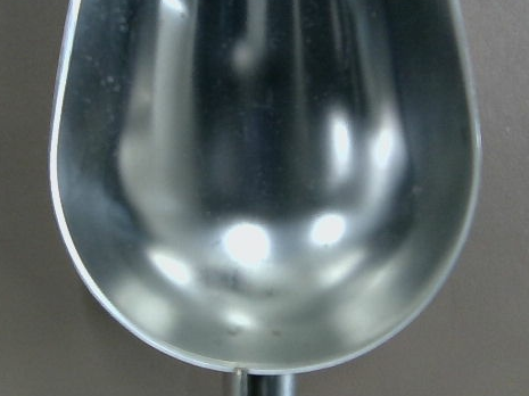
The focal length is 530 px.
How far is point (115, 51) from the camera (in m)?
0.152
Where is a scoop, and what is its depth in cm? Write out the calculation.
Pixel: (264, 157)
Endpoints: (51, 185), (476, 185)
Apparent size = 476 - 51 = 425 px
Real size ≈ 12.5 cm
Distance = focal length × real size / apparent size = 530 × 12.5 / 425 = 15.6 cm
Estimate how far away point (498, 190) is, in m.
0.172
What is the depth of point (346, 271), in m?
0.149
